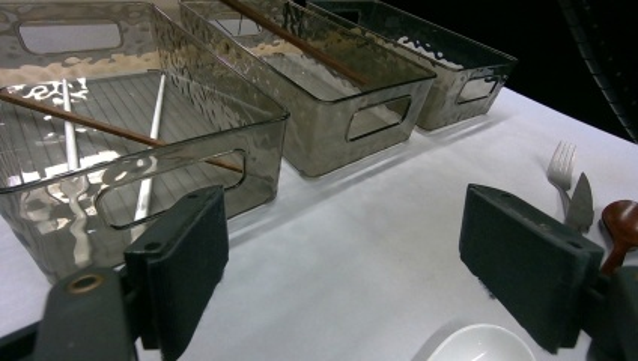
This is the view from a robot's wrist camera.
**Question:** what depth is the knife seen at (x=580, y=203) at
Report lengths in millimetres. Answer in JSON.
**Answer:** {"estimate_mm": 317}

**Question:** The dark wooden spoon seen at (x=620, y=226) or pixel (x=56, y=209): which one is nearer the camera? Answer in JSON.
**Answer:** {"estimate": "pixel (x=56, y=209)"}

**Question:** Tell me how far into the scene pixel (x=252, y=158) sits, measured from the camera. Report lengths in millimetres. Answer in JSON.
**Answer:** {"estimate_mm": 213}

